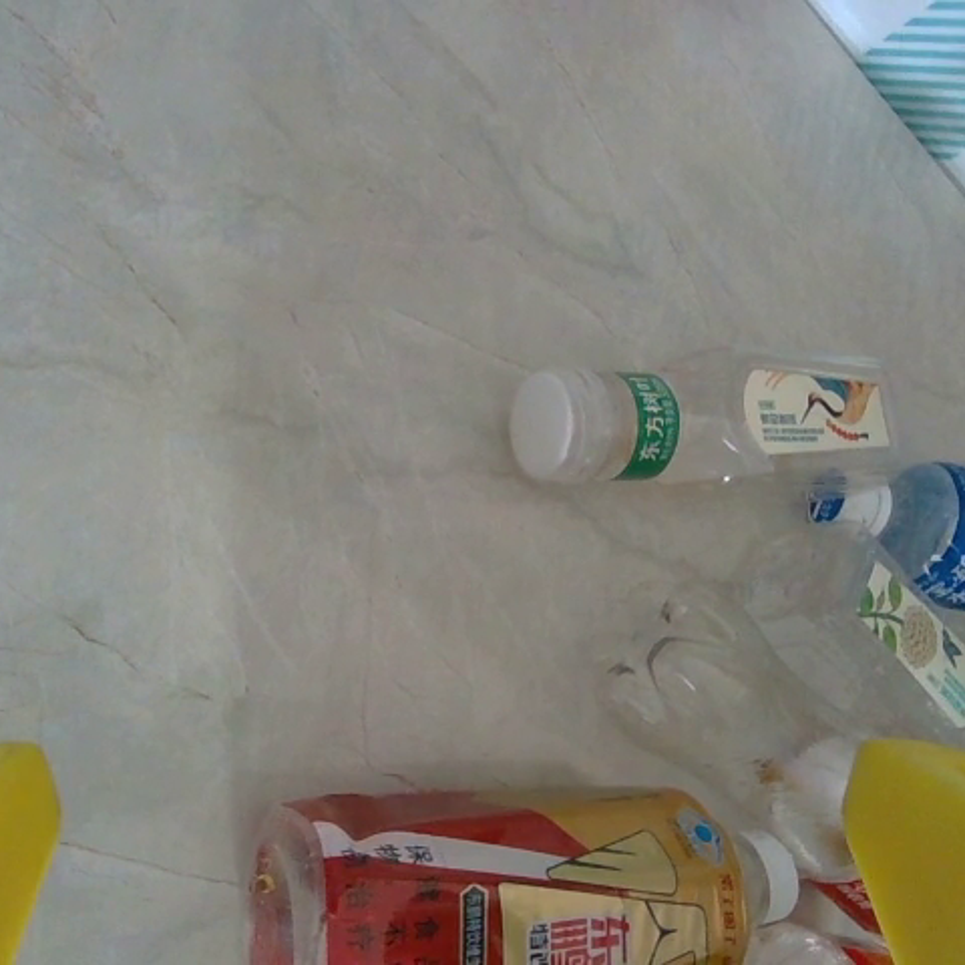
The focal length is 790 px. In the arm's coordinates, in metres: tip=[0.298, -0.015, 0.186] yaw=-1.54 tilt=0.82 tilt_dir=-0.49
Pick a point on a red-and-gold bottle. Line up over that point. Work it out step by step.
Red-and-gold bottle: pixel (517, 875)
Going straight down, the gripper lands at: (182, 719)
Offset right in the picture ≈ 0.075 m
Offset up in the picture ≈ -0.039 m
Picture right, in the arm's axes = (cos(yaw), sin(yaw)) = (cos(-1.54), sin(-1.54)) = (0.031, -1.000)
Picture up, in the arm's axes = (-sin(yaw), cos(yaw)) = (1.000, 0.031)
Move = offset right * picture right + offset up * picture up = 0.075 * (0.031, -1.000) + (-0.039) * (1.000, 0.031) = (-0.037, -0.076) m
Target = tip + move = (0.298, -0.015) + (-0.037, -0.076) = (0.261, -0.091) m
Length of the move = sqrt((-0.037)^2 + (-0.076)^2) = 0.085 m
Lined up before the move (within 0.02 m)? 0.085 >= 0.02, so no
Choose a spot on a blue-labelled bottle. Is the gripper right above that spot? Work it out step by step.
Blue-labelled bottle: pixel (957, 533)
Going straight down, the gripper lands at: (182, 719)
Offset right in the picture ≈ 0.305 m
Offset up in the picture ≈ 0.068 m
Picture right, in the arm's axes = (cos(yaw), sin(yaw)) = (cos(-1.54), sin(-1.54)) = (0.031, -1.000)
Picture up, in the arm's axes = (-sin(yaw), cos(yaw)) = (1.000, 0.031)
Move = offset right * picture right + offset up * picture up = 0.305 * (0.031, -1.000) + 0.068 * (1.000, 0.031) = (0.077, -0.303) m
Target = tip + move = (0.298, -0.015) + (0.077, -0.303) = (0.375, -0.318) m
Length of the move = sqrt(0.077^2 + (-0.303)^2) = 0.313 m
Lined up (within 0.02 m)? 0.313 >= 0.02, so no
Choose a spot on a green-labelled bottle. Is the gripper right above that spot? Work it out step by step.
Green-labelled bottle: pixel (696, 419)
Going straight down, the gripper lands at: (182, 719)
Offset right in the picture ≈ 0.161 m
Offset up in the picture ≈ 0.100 m
Picture right, in the arm's axes = (cos(yaw), sin(yaw)) = (cos(-1.54), sin(-1.54)) = (0.031, -1.000)
Picture up, in the arm's axes = (-sin(yaw), cos(yaw)) = (1.000, 0.031)
Move = offset right * picture right + offset up * picture up = 0.161 * (0.031, -1.000) + 0.100 * (1.000, 0.031) = (0.105, -0.158) m
Target = tip + move = (0.298, -0.015) + (0.105, -0.158) = (0.403, -0.173) m
Length of the move = sqrt(0.105^2 + (-0.158)^2) = 0.190 m
Lined up (within 0.02 m)? 0.190 >= 0.02, so no
